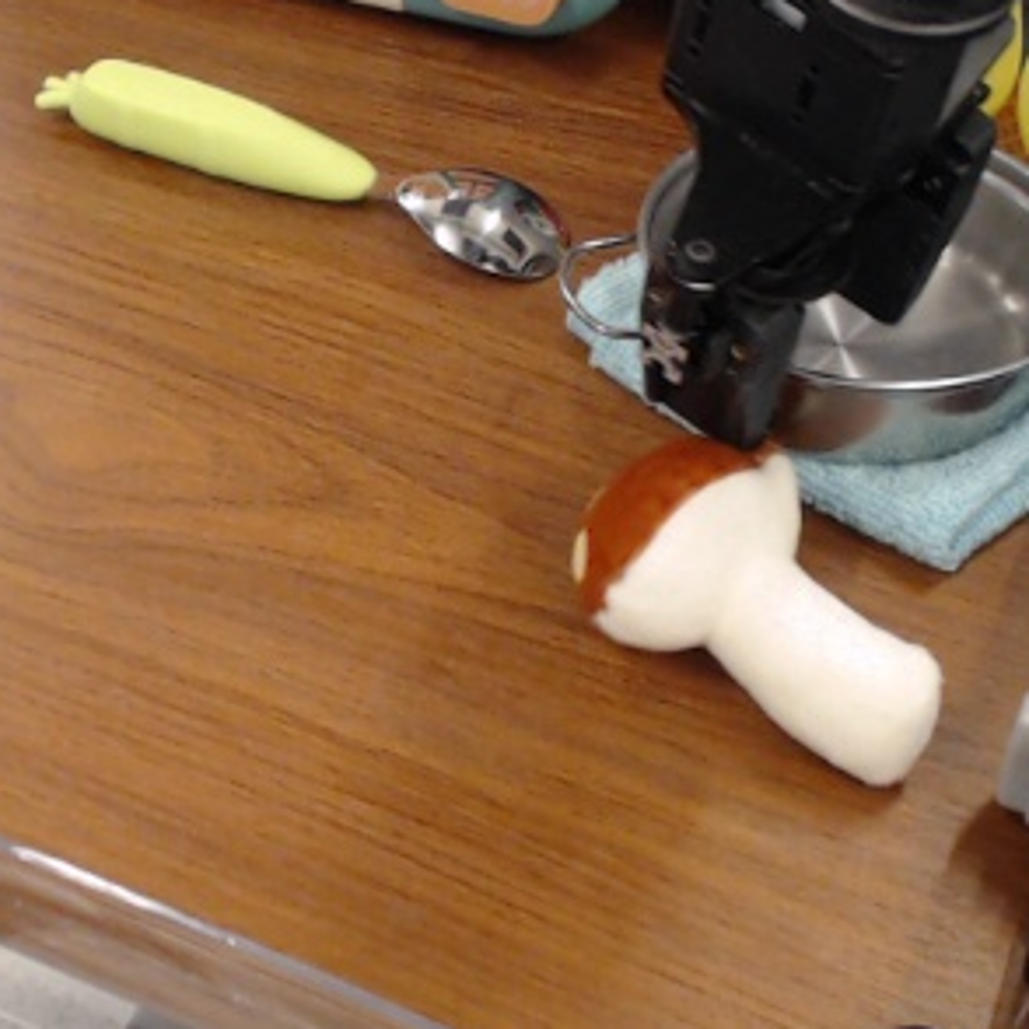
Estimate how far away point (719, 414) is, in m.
0.42
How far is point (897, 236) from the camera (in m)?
0.45
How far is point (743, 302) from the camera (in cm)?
39.3
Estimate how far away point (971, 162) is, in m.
0.42
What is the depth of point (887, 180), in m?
0.39
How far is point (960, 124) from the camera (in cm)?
42.5
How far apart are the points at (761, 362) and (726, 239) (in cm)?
2.8
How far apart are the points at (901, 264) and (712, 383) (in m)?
0.06
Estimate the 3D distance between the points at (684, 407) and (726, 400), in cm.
2.6
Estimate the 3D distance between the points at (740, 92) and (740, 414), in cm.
6.2
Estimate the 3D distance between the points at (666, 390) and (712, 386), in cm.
1.4
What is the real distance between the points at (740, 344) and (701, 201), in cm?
2.8
